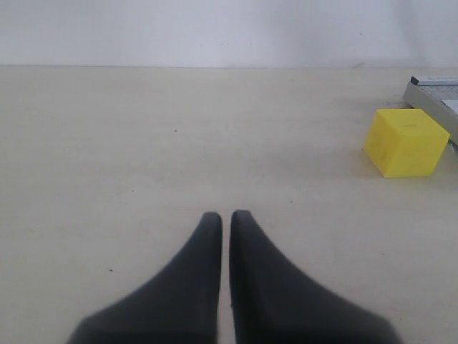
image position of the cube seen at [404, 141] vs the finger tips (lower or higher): Higher.
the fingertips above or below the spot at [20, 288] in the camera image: Above.
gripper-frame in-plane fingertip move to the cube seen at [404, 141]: 194 mm right and 51 mm down.
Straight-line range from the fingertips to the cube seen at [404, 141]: 337 mm.
